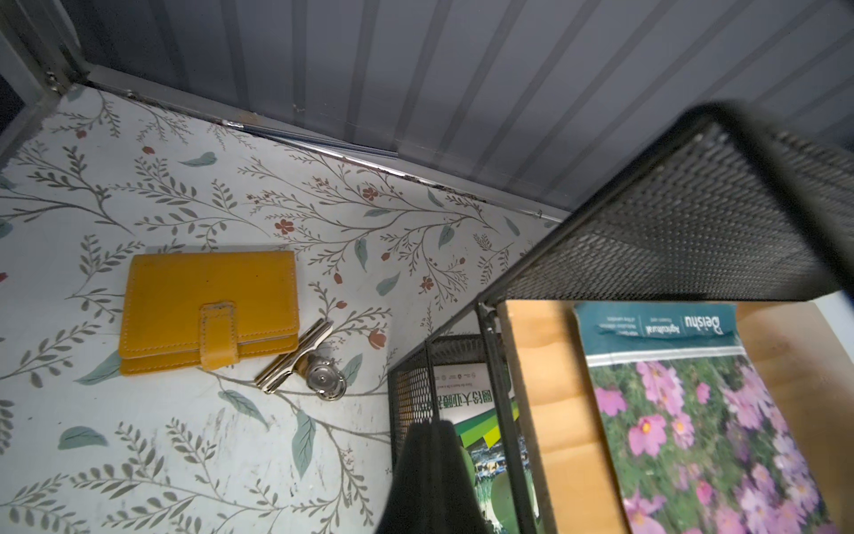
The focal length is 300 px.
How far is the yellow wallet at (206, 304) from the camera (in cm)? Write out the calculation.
Real span: about 8.1 cm
Opposite edges: (203, 253), (210, 369)
Apparent span = sqrt((210 - 203)^2 + (369 - 253)^2) = 116 px
Distance from the camera = focal length * real span / apparent span = 300 * 8.1 / 116 = 20.9 cm
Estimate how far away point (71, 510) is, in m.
0.167
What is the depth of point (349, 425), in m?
0.232
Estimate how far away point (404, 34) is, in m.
0.269
